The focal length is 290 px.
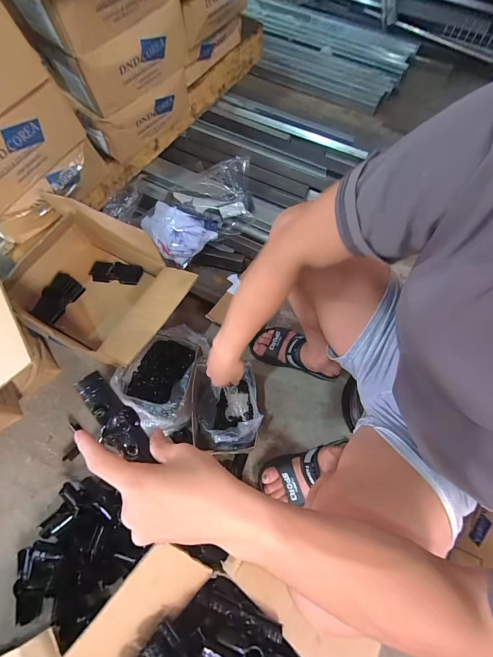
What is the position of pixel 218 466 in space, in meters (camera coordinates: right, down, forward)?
(-0.026, 0.128, 0.267)

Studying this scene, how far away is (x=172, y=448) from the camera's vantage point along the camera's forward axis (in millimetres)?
292

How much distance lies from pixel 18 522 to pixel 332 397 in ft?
2.608

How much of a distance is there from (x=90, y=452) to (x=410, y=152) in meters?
0.389

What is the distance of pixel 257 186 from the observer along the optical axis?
95.8cm

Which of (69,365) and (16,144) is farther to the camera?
(69,365)

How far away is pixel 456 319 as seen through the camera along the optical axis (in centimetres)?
28.4

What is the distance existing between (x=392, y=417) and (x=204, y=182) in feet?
2.486

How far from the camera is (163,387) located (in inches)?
29.68

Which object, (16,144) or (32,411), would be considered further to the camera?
(32,411)

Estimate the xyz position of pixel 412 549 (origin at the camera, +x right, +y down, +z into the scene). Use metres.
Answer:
(0.157, 0.209, 0.274)

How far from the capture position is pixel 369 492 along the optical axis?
0.364 m

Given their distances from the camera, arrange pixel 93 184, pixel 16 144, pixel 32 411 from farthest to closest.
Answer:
pixel 93 184, pixel 32 411, pixel 16 144

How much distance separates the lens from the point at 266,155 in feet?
3.321

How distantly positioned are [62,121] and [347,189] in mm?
670

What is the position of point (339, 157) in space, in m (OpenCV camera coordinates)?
(0.321, -0.592, 1.004)

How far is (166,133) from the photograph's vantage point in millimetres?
924

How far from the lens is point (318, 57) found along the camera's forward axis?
4.291 feet

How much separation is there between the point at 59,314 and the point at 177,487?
731mm

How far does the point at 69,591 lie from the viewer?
60.8 cm

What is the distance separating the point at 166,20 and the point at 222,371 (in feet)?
2.751

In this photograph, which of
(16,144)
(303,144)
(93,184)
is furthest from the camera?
(303,144)

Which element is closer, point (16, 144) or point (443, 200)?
point (443, 200)
